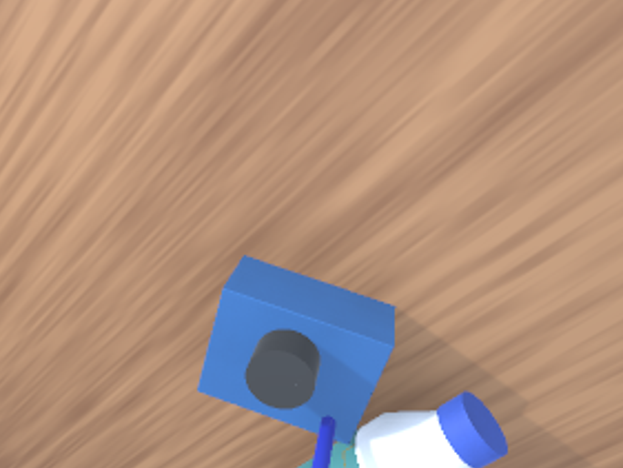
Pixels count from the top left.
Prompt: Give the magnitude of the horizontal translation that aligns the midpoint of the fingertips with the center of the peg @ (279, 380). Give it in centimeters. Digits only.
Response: 2

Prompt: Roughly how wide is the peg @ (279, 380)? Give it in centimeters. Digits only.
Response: 3

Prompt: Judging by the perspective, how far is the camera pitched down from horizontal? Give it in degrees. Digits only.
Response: 67

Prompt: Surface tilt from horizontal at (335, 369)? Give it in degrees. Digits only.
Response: 0

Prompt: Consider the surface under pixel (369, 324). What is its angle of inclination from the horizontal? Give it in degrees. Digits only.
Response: 89

